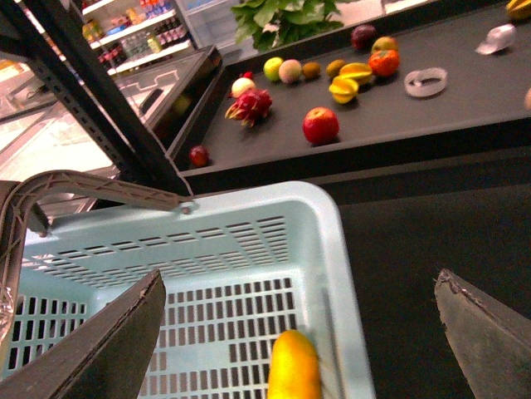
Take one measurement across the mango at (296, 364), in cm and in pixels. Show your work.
Physical size ≈ 5.1 cm
Edges: (270, 364), (319, 364)
Size in the image = 319 − 270 = 49 px
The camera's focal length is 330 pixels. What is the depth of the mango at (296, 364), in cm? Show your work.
Depth = focal length × physical size ÷ size in the image = 330 × 5.1 ÷ 49 = 34.3 cm
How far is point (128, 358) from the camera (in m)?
0.080
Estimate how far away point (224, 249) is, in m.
0.365
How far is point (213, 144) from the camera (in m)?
1.089
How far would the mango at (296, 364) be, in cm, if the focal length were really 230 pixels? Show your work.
Depth = focal length × physical size ÷ size in the image = 230 × 5.1 ÷ 49 = 23.9 cm
